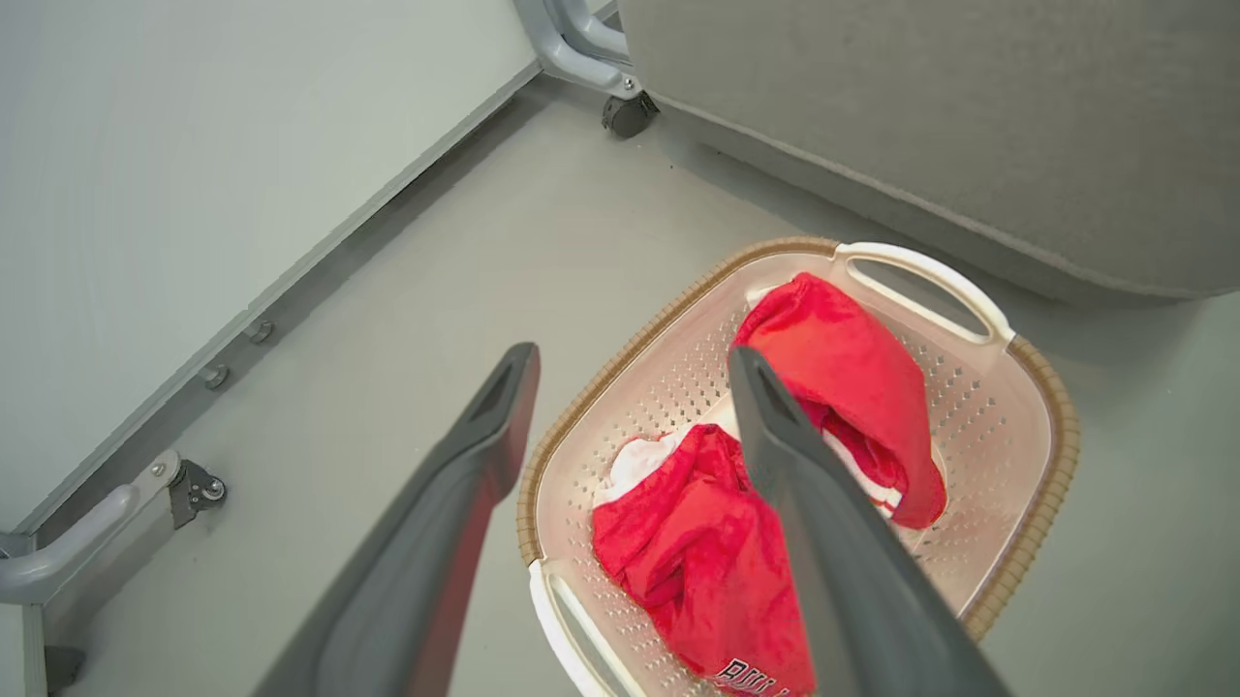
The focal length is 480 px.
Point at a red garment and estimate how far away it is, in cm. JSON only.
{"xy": [846, 369], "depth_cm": 28.5}
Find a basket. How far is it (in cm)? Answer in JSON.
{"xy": [1005, 434], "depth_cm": 28.4}
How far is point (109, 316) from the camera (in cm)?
50.3
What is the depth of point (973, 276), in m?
0.432
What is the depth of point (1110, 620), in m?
0.293
